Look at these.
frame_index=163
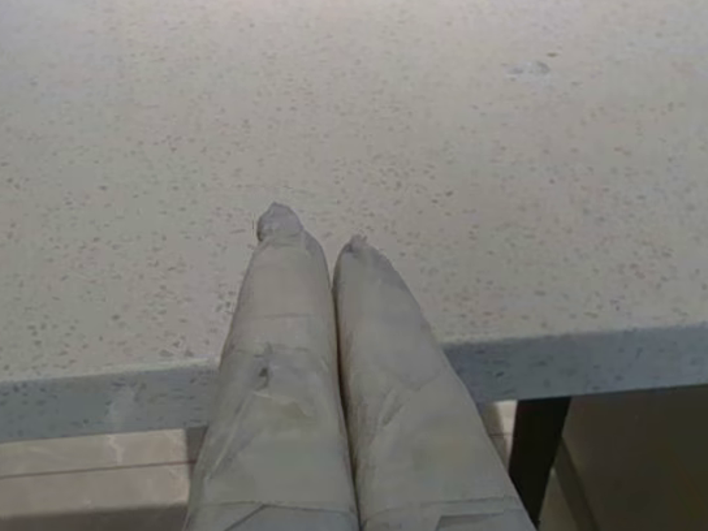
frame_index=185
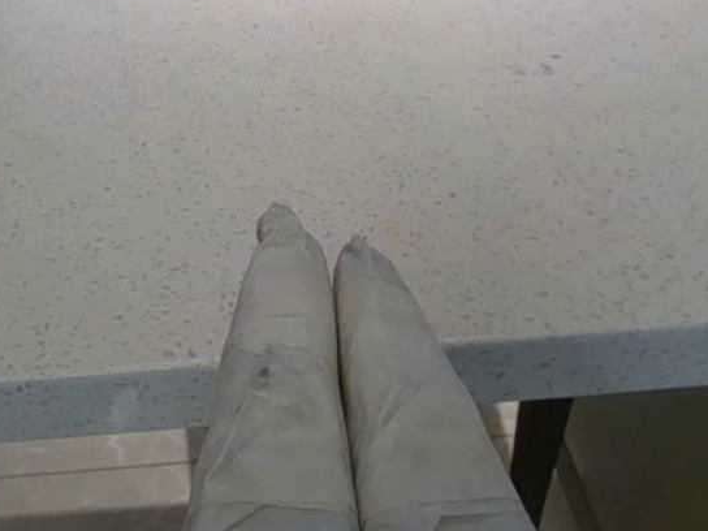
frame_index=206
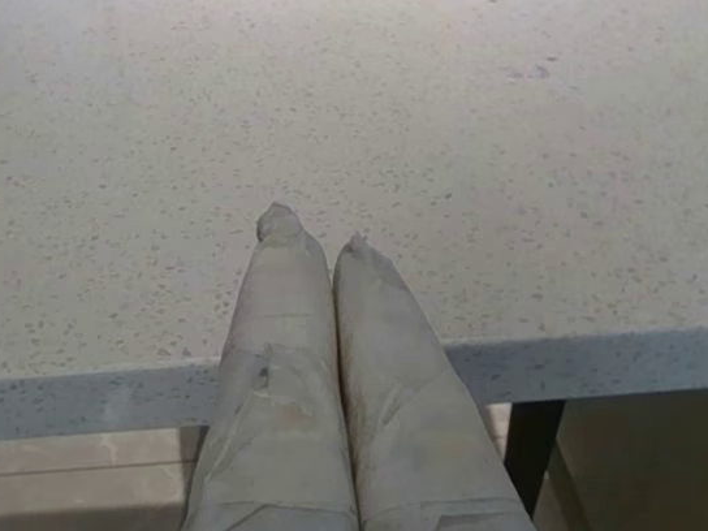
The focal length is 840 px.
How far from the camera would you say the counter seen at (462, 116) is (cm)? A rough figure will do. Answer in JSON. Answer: {"result_cm": 46}
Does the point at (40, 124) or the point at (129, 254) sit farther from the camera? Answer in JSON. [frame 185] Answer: {"result": "point at (40, 124)"}
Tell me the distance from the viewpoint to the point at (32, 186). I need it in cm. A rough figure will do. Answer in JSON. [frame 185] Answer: {"result_cm": 40}
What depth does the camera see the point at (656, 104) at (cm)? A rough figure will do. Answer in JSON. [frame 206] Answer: {"result_cm": 47}
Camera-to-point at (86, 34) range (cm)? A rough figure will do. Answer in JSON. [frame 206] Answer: {"result_cm": 51}
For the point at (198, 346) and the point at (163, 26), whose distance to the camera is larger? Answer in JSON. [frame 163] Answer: {"result": "point at (163, 26)"}
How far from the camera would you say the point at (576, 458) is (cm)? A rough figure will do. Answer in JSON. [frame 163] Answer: {"result_cm": 134}
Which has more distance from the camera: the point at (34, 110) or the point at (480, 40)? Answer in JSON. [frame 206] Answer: {"result": "point at (480, 40)"}
